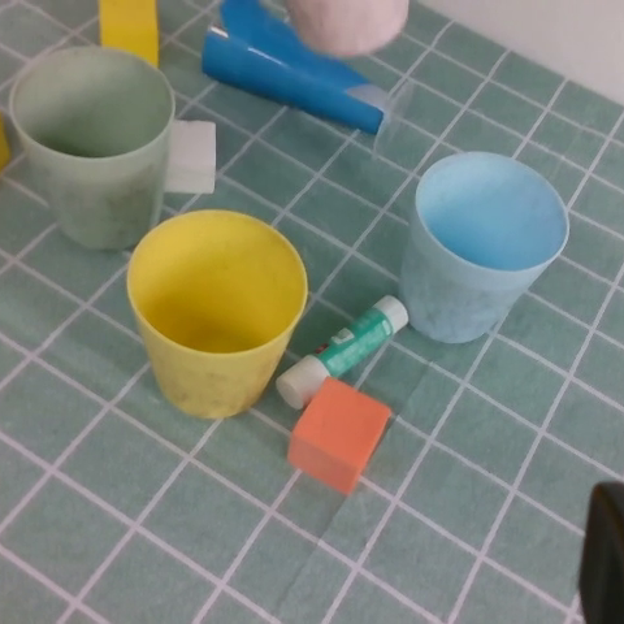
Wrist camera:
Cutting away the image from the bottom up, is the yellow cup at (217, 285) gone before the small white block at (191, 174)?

Yes

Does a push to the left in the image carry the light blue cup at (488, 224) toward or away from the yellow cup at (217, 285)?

Toward

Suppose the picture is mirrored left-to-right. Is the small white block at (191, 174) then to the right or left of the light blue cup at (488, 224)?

Right

